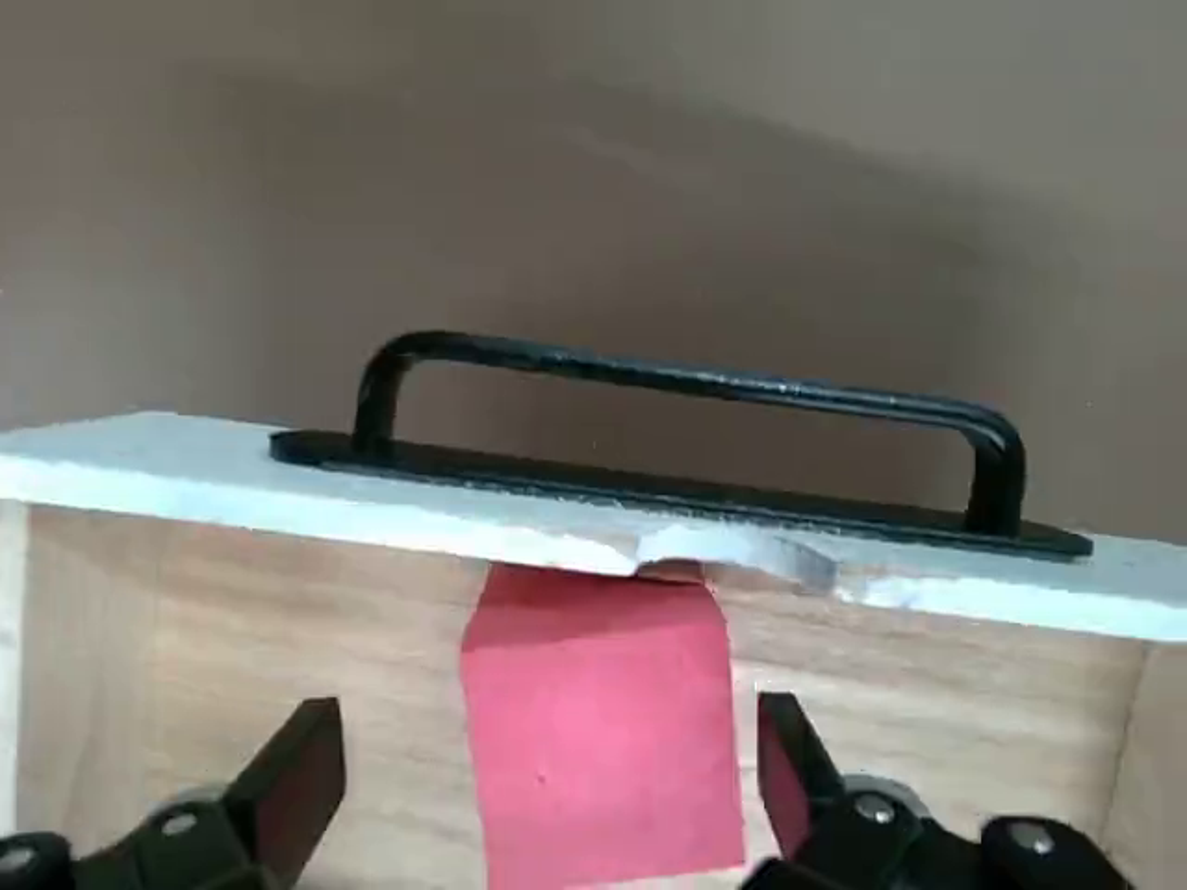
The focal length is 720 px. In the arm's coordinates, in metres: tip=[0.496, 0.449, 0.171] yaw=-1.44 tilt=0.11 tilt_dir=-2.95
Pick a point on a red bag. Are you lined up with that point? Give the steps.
Red bag: pixel (598, 722)
Going straight down, the gripper lands at: (556, 698)
Error right in the image ≈ 0.009 m
Error up in the image ≈ -0.006 m
Image right, in the arm's axes = (cos(yaw), sin(yaw)) = (cos(-1.44), sin(-1.44)) = (0.130, -0.991)
Image up, in the arm's axes = (-sin(yaw), cos(yaw)) = (0.991, 0.130)
Move = error right × image right + error up × image up = 0.009 × (0.130, -0.991) + (-0.006) × (0.991, 0.130) = (-0.005, -0.010) m
Target = tip + move = (0.496, 0.449) + (-0.005, -0.010) = (0.491, 0.439) m
Distance to move = √((-0.005)² + (-0.010)²) = 0.011 m
Lined up (within 0.02 m)? 0.011 < 0.02, so yes
